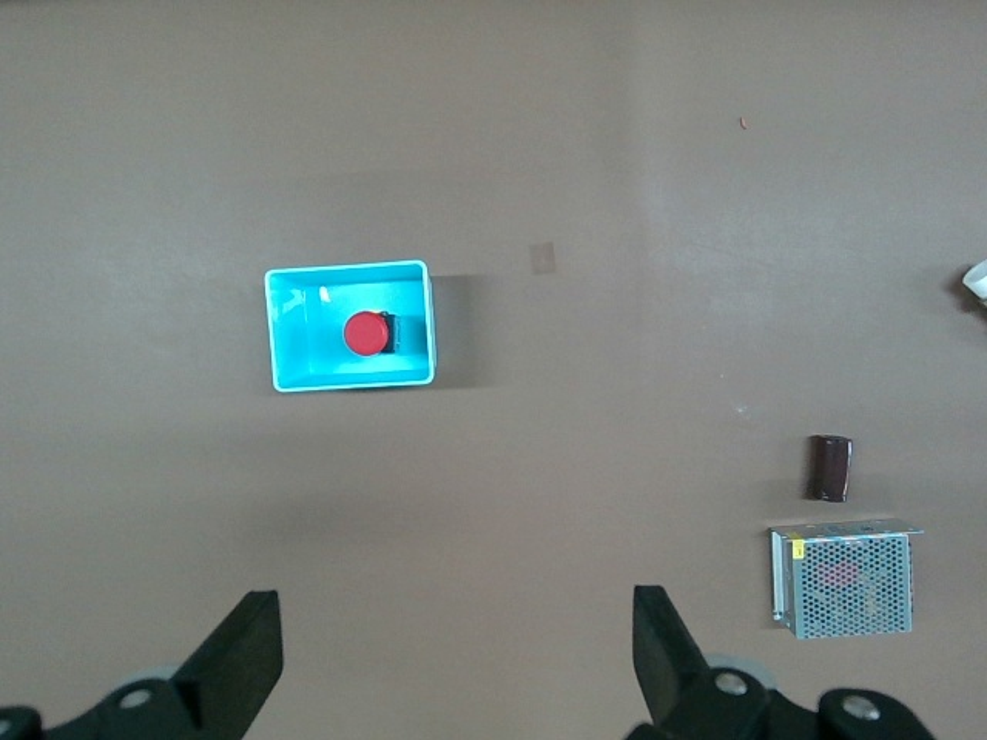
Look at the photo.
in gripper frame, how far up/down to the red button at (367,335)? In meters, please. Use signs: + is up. 0.067
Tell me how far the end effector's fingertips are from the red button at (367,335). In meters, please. 0.380
